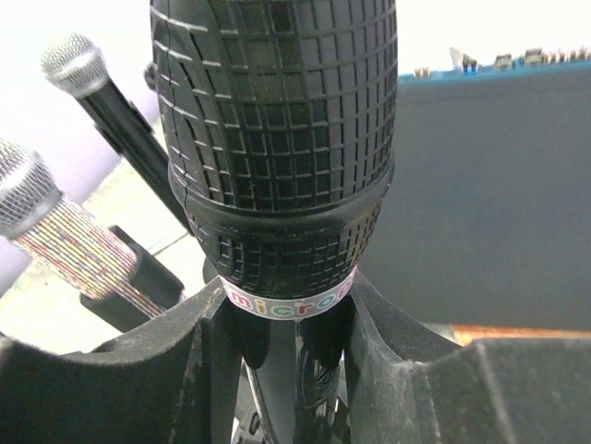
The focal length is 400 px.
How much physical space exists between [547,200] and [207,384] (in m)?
0.381

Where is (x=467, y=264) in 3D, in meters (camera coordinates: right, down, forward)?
(0.185, 0.045, 0.424)

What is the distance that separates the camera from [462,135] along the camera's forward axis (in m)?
0.353

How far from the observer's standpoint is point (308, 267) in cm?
8.7

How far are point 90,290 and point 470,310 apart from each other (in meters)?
0.394

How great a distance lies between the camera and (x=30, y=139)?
2.552 feet

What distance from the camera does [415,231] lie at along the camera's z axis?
0.421m

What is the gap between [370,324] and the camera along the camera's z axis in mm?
86

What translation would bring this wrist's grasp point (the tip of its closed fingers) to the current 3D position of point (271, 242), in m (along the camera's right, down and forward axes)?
(-0.004, -0.014, -0.069)

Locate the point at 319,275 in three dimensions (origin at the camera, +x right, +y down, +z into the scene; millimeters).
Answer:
(6, 12, 90)

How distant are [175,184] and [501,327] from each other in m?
0.479

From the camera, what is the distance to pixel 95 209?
835mm

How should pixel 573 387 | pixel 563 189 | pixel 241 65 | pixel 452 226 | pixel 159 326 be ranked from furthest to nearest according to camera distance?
1. pixel 452 226
2. pixel 563 189
3. pixel 159 326
4. pixel 241 65
5. pixel 573 387

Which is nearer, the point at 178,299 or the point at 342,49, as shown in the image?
the point at 342,49

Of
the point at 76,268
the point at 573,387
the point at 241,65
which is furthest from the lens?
the point at 76,268

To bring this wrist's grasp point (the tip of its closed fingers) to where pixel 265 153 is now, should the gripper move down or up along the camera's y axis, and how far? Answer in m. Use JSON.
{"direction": "up", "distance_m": 0.030}

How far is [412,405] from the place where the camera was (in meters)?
0.049

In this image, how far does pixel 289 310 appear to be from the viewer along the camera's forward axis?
0.321ft

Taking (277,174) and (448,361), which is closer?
(448,361)

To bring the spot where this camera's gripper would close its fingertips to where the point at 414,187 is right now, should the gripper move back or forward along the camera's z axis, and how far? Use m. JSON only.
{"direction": "forward", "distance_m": 0.244}

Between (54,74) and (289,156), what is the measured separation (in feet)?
1.106

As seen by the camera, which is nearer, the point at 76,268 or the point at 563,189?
the point at 76,268

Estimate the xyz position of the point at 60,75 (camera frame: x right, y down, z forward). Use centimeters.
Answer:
(-18.9, -11.8, 32.5)

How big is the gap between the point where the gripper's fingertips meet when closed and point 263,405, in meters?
0.047

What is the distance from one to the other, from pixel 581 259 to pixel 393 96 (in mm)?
412

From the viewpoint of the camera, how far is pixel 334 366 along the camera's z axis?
0.122 metres
